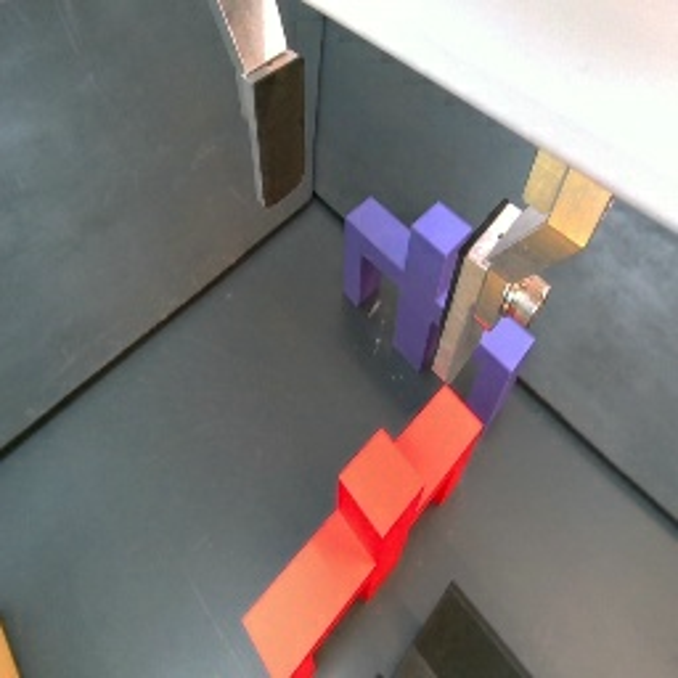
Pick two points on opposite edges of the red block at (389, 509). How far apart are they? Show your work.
True span ≈ 3.6 cm
Opposite edges: (349, 521), (417, 502)
Span in the image = sqrt((417 - 349)^2 + (521 - 502)^2) = 71 px
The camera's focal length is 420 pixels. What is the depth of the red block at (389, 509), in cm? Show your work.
Distance = focal length * true span / span in the image = 420 * 3.6 / 71 = 21.3 cm
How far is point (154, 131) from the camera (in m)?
0.35
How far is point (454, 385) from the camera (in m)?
0.34
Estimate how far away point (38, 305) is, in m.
0.31
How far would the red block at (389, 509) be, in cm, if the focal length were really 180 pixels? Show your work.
Distance = focal length * true span / span in the image = 180 * 3.6 / 71 = 9.1 cm
